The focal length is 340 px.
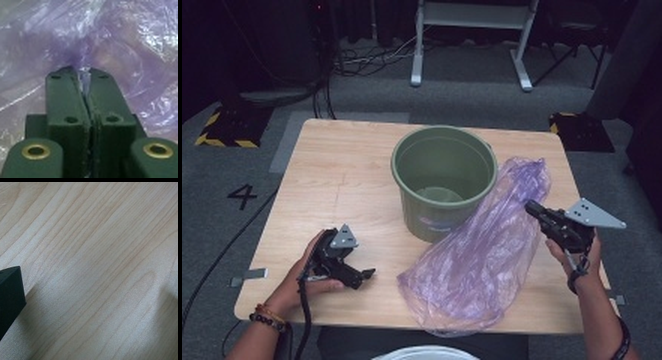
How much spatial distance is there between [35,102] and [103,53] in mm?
32

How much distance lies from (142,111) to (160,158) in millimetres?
58

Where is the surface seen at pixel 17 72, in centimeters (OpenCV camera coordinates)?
(-2.9, -0.7, 13.3)

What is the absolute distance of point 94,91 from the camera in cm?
9.4

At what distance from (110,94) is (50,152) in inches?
1.15

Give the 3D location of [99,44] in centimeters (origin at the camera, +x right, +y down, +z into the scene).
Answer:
(0.3, -1.7, 13.1)

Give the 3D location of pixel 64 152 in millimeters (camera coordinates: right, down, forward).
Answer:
(-6, 14, 79)

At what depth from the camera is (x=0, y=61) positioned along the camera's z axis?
13.5 centimetres

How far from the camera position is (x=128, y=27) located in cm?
13.7

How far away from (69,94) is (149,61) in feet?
0.169

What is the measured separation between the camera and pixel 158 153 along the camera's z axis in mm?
74

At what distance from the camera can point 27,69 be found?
5.25 inches

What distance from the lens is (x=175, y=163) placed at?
69 millimetres

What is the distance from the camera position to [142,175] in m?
0.067

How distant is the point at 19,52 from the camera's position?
13.4 cm

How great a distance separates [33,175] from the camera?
63 mm
